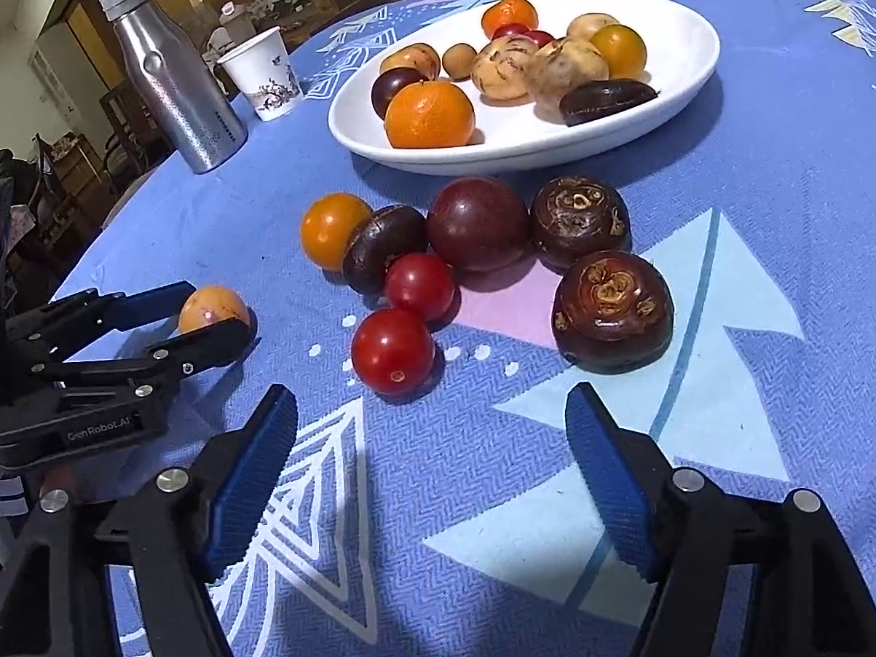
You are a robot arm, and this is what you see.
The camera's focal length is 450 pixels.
Q1. If the arm reached for the image centre instead of the paper cup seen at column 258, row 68, which way would it be off from the paper cup, right or left?
A1. right

Q2. If someone said the red tomato seen at column 392, row 350 is nearer the camera than the paper cup, would they be wrong or right?
A2. right

Q3. To bring the paper cup into the middle of the view after focusing on the red tomato seen at column 392, row 350, should I tell the operator to pan right or left?
A3. left

Q4. In the picture, if the red tomato seen at column 392, row 350 slid a little to the left, would the sideways gap between the red tomato seen at column 392, row 350 and the silver bottle seen at column 169, row 74 widen?
A4. no

Q5. Which side edge of the image, right or left, would the white plate seen at column 683, row 44 reach if pushed sideways along the longest route out?
A5. left

Q6. If this photo were printed on thin paper and viewed from the printed side, on which side would the white plate seen at column 683, row 44 be: left or right?
A6. right

